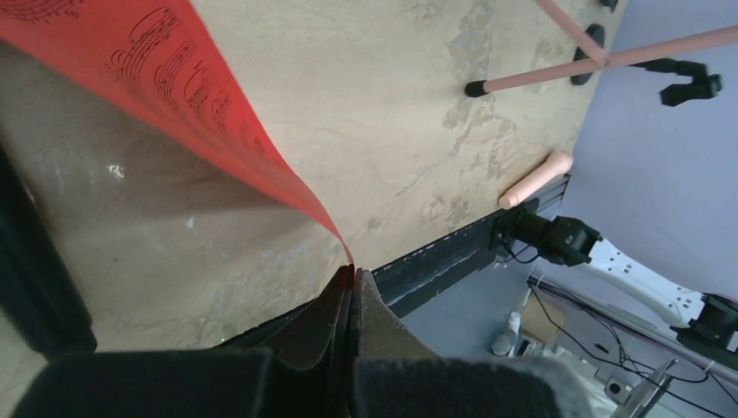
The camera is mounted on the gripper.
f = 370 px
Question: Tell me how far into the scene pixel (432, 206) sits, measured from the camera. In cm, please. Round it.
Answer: 52 cm

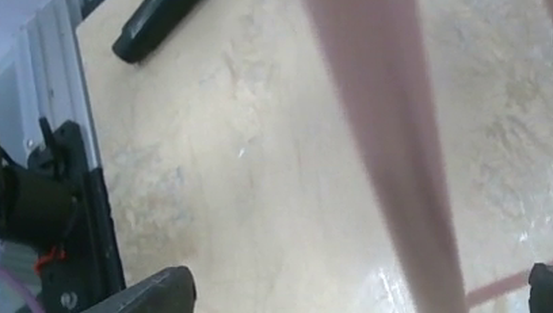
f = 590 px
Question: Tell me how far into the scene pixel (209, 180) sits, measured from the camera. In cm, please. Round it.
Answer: 48 cm

